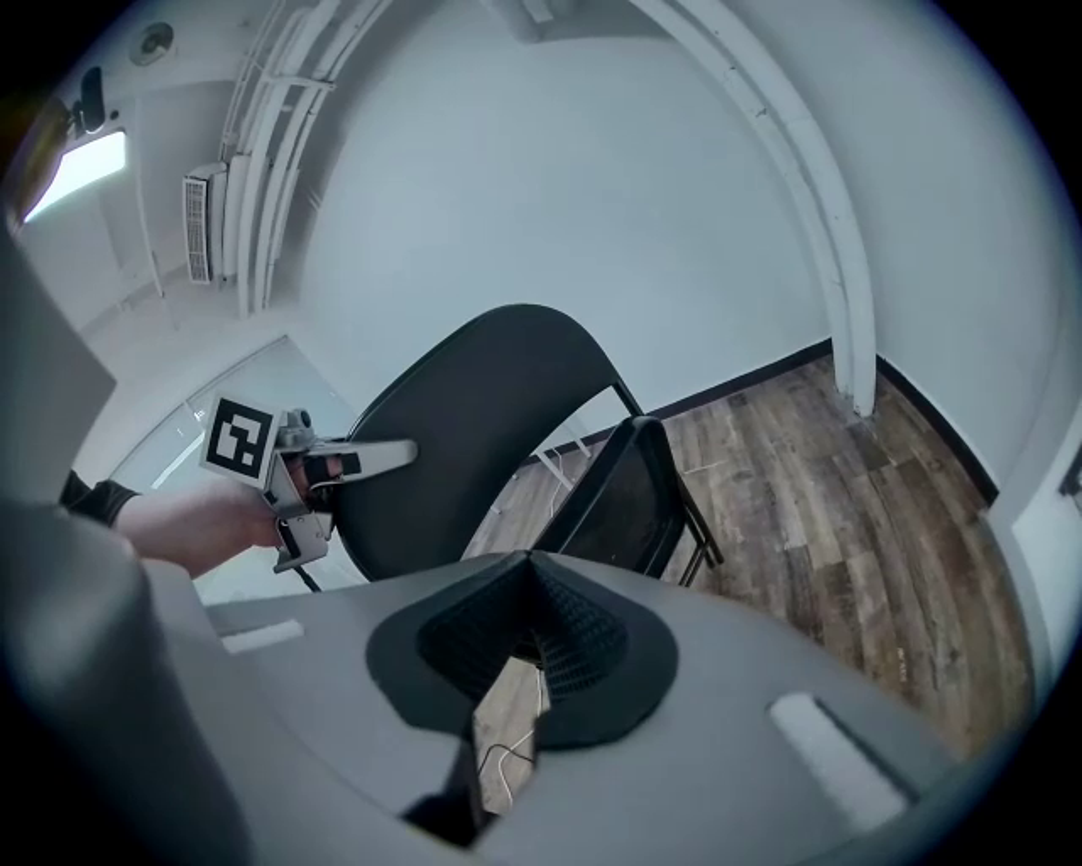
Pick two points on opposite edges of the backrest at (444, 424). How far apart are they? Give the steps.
Physical span ≈ 17.6 cm
Endpoints: (396, 381), (506, 480)
Span in pixels = √((506 - 396)² + (480 - 381)²) = 148 px
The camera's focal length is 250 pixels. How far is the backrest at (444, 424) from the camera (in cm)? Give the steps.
Depth = focal length · physical span / span in pixels = 250 · 17.6 / 148 = 29.7 cm
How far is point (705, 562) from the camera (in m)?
0.74
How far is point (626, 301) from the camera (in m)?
1.14
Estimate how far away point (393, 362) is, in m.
1.95
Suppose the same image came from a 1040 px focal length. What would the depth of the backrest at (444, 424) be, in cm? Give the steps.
Depth = focal length · physical span / span in pixels = 1040 · 17.6 / 148 = 123.7 cm
